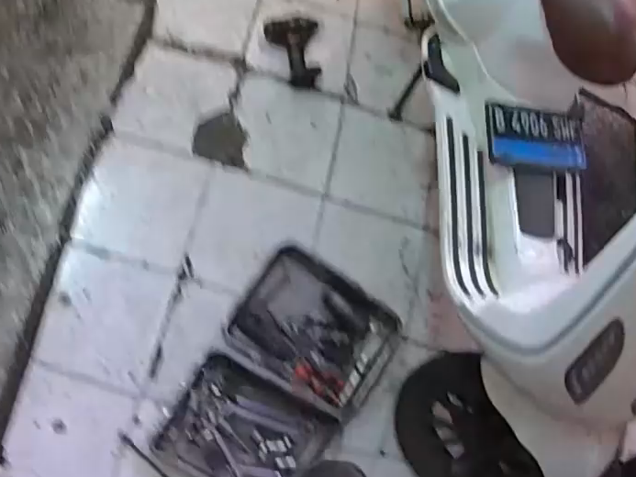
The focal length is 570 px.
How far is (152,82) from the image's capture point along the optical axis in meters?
1.376

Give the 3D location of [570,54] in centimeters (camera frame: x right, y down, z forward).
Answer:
(47.7, -31.0, 91.5)

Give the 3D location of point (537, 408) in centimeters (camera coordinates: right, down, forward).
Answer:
(37.1, 27.2, 84.3)

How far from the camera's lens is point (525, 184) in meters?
1.134

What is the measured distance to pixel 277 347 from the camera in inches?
50.70

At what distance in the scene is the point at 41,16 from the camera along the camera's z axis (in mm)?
1295

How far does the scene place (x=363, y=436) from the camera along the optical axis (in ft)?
4.260

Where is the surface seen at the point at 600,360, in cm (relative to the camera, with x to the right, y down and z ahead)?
(40.5, 17.0, 70.7)

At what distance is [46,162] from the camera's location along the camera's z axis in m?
1.214

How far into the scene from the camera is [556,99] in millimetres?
1201

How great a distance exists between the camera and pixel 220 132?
1.386m

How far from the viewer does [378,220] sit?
1.471 metres
